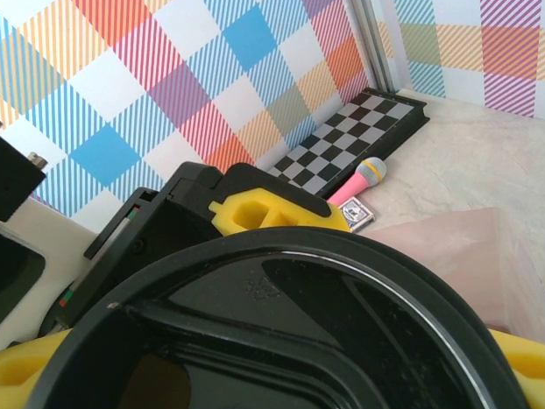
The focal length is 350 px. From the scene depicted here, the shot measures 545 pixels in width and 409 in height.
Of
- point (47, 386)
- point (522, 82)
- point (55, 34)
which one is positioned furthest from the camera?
point (522, 82)

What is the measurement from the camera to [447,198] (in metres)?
0.585

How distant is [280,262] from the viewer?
0.231 ft

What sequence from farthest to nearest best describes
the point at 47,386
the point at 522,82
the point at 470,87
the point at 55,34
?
the point at 470,87 → the point at 522,82 → the point at 55,34 → the point at 47,386

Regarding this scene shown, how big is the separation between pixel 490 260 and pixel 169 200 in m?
0.291

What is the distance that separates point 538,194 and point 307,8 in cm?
52.9

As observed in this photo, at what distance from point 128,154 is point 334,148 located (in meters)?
0.415

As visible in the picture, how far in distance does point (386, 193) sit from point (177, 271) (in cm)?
62.7

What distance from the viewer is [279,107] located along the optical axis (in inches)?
29.66

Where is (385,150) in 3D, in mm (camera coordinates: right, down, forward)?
(228, -110, 700)

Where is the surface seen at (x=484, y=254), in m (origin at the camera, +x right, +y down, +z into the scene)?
(0.181, 0.043, 0.296)

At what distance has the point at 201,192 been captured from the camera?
0.126 m

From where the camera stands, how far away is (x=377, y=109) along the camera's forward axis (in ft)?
2.481

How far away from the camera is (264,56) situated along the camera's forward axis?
0.685 meters

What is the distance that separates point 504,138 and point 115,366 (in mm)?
710

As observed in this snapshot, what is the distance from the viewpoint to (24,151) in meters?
0.546

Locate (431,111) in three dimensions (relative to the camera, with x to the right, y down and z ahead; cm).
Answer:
(33.8, -19.7, 73.4)

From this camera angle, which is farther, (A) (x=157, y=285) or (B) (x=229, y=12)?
(B) (x=229, y=12)

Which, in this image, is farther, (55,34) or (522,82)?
(522,82)

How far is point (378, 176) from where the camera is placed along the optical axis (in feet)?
2.125

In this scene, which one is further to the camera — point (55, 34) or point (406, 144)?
point (406, 144)

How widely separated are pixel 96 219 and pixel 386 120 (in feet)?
2.016

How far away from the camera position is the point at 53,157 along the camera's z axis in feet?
1.874
